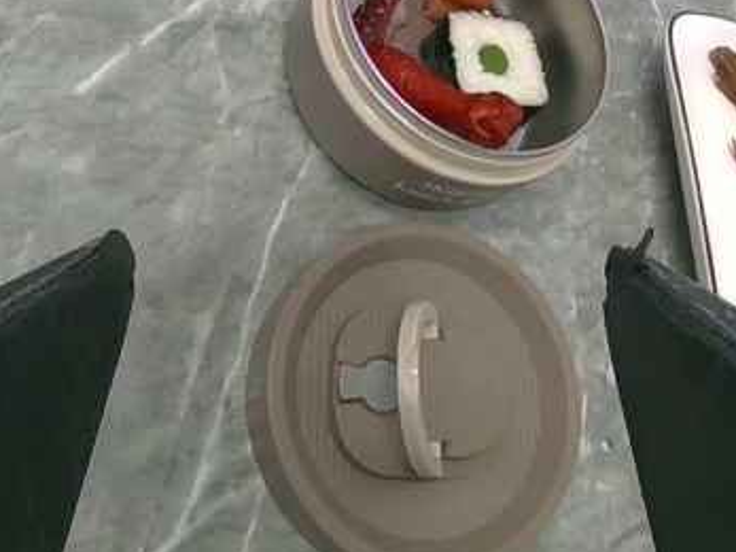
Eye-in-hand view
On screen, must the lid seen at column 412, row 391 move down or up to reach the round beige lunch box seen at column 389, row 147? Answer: Up
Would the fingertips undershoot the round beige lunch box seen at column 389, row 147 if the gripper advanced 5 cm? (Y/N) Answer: Y
